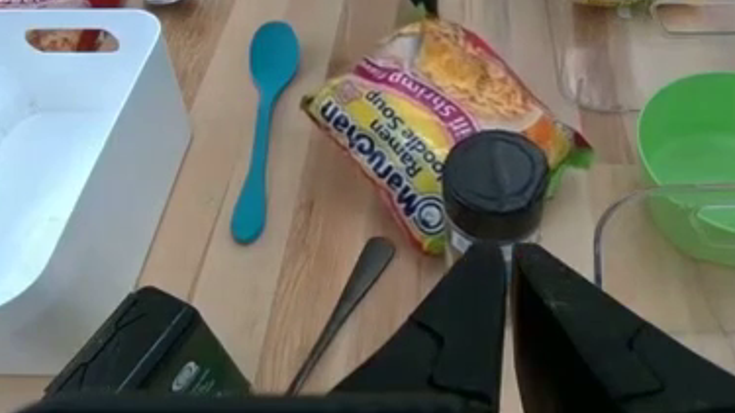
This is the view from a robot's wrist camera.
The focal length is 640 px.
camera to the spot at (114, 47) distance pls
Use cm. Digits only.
41.7
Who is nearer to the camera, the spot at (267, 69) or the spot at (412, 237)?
spot at (412, 237)
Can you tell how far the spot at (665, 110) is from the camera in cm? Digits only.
35.3
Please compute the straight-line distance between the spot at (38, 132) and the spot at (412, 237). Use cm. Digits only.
26.9
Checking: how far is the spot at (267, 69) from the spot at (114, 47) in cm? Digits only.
9.7
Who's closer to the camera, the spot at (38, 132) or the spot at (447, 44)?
spot at (447, 44)
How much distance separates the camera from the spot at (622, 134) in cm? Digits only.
39.1
